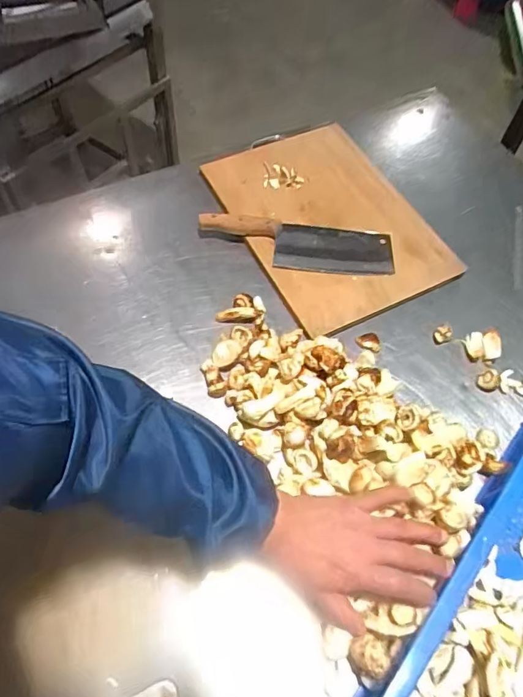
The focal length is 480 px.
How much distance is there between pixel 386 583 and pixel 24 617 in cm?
35.9

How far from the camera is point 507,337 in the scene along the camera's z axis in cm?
69.4

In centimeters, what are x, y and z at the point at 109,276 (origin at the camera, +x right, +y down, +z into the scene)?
(-22.9, -10.8, 72.1)

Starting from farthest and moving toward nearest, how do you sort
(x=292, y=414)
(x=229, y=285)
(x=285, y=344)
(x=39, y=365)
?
1. (x=229, y=285)
2. (x=285, y=344)
3. (x=292, y=414)
4. (x=39, y=365)

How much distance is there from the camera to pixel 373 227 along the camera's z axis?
0.751 meters

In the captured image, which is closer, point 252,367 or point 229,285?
point 252,367

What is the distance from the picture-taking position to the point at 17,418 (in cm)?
24.2

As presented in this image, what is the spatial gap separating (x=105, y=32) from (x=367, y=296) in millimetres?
1012

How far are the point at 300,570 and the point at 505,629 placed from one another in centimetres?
22.2

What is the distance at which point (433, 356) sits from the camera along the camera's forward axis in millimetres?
673

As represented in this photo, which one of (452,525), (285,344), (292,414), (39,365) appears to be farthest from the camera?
(285,344)

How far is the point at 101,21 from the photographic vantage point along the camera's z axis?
1.165 meters

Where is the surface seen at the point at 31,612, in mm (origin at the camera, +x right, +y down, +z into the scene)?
(-232, 266, 482)

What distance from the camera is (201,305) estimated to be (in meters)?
0.689

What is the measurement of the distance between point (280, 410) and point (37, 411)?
13.69 inches

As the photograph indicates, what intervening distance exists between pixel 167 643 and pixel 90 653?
0.246 feet

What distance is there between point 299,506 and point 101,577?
0.225 meters

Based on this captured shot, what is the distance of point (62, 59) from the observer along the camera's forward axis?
3.894 feet

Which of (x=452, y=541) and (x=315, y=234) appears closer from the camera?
(x=452, y=541)

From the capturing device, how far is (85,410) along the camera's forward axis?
0.282 m

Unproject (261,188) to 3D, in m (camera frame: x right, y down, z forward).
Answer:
(0.001, -0.263, 0.786)

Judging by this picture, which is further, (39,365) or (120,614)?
(120,614)

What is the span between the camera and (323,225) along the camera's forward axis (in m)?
0.750
